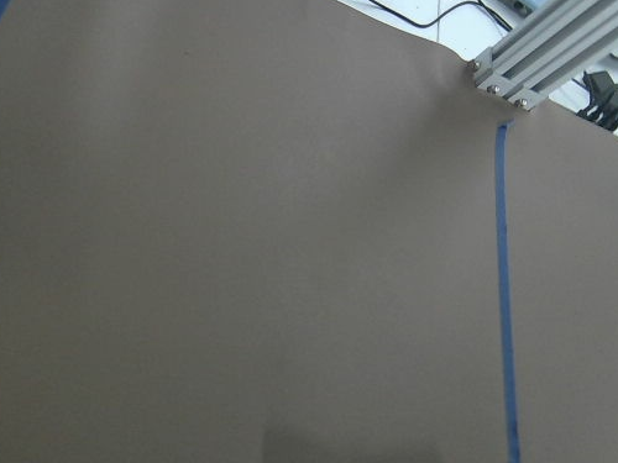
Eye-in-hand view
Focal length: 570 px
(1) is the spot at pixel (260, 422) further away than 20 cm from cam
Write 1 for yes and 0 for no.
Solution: 1
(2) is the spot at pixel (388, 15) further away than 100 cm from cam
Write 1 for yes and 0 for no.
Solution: 0
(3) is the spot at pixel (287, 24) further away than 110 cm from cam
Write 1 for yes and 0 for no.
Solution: 0
